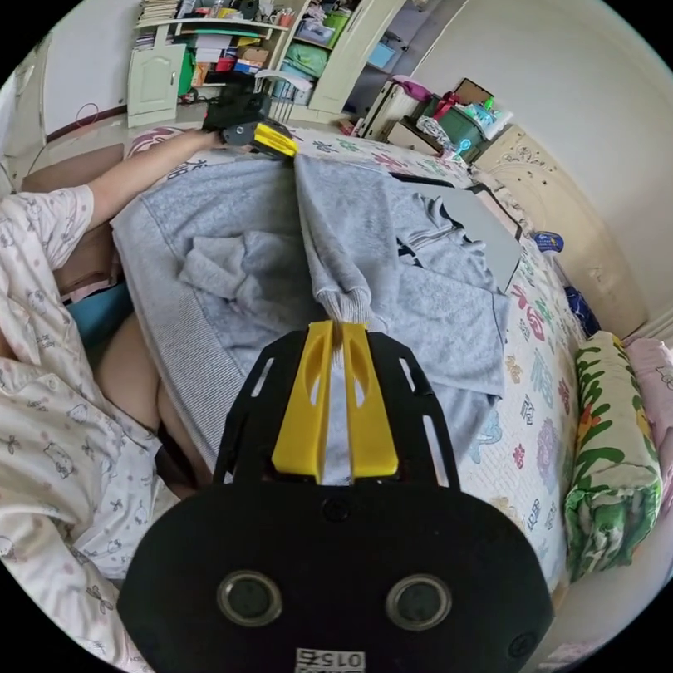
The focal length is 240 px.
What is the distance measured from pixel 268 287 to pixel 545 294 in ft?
6.070

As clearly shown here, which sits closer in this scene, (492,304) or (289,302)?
(289,302)

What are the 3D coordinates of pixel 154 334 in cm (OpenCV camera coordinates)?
(-27.9, -0.2, 29.8)

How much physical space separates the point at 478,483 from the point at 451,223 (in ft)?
3.096

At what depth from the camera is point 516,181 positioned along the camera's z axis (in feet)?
6.545

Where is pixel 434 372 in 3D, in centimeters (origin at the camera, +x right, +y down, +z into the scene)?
(22.3, 8.2, 50.4)

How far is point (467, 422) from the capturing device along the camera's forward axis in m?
0.492

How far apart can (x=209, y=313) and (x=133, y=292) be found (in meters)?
0.152

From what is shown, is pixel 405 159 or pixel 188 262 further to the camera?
pixel 405 159

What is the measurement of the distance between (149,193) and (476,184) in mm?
2604

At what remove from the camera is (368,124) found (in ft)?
8.158

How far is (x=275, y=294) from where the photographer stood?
37.6 cm

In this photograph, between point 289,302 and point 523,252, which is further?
point 523,252

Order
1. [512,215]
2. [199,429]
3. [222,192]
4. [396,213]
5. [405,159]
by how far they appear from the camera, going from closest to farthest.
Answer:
[199,429] → [222,192] → [396,213] → [405,159] → [512,215]

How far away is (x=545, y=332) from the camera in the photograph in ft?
3.178

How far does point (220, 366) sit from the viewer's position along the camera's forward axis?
0.322 metres

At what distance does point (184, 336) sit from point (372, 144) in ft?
4.997

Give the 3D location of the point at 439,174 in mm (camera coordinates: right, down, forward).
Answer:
(772, -1194, 1413)

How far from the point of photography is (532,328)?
885mm

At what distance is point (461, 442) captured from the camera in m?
0.468

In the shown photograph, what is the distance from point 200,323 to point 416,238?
26.13 inches

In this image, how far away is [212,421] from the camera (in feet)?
0.956

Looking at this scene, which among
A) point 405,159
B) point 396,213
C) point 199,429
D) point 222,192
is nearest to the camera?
point 199,429
